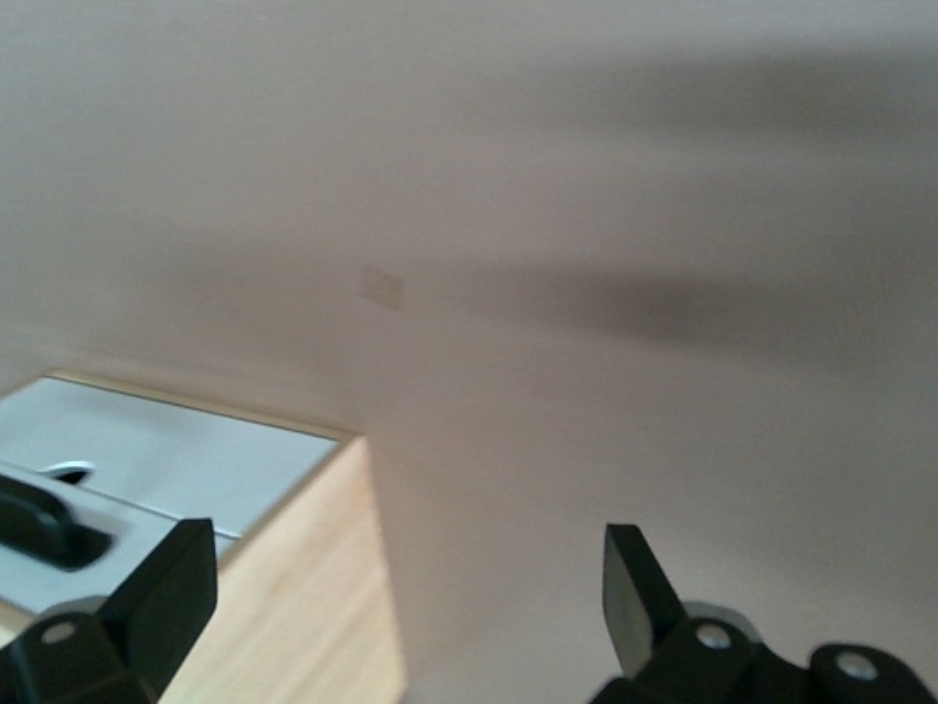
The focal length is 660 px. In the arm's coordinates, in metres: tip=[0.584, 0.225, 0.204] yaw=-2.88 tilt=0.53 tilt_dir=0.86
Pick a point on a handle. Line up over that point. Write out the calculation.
Handle: at (9, 511)
Where the gripper would land: (613, 267)
Error right in the image: about -0.291 m
Error up in the image: about -0.133 m
Image right, in the arm's axes = (cos(yaw), sin(yaw)) = (cos(-2.88), sin(-2.88)) = (-0.966, -0.259)
Image up, in the arm's axes = (-sin(yaw), cos(yaw)) = (0.259, -0.966)
Move = error right * image right + error up * image up = -0.291 * (-0.966, -0.259) + (-0.133) * (0.259, -0.966) = (0.247, 0.204) m
Goal = tip + move = (0.584, 0.225) + (0.247, 0.204) = (0.831, 0.429) m
Distance to move = sqrt(0.247^2 + 0.204^2) = 0.320 m
Lined up already (within 0.02 m)? 0.320 >= 0.02, so no
